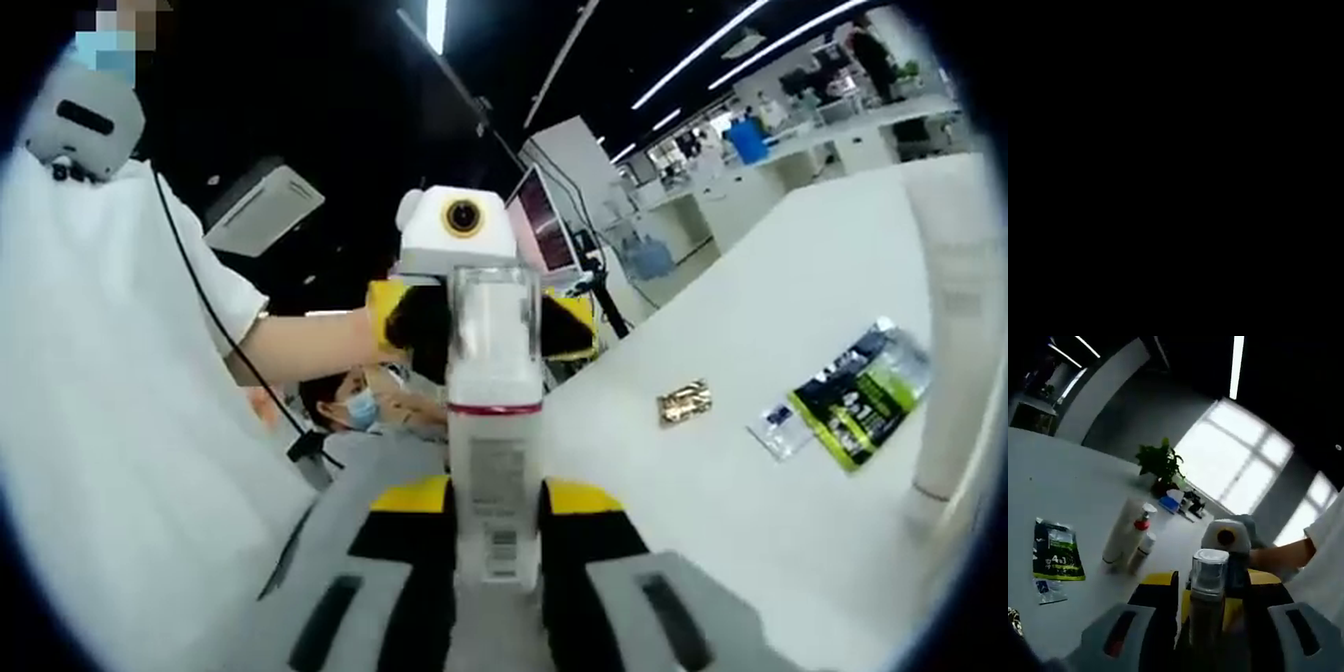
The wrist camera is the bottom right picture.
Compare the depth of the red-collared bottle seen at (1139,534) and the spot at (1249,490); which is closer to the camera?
the red-collared bottle seen at (1139,534)
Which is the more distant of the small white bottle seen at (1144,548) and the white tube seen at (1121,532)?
the small white bottle
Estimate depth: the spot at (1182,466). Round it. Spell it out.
two hundred fifty centimetres
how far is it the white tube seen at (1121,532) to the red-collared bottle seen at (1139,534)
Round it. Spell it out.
five centimetres
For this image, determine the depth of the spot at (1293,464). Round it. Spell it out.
one hundred ninety-three centimetres
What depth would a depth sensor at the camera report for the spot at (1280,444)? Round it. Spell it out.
two hundred one centimetres
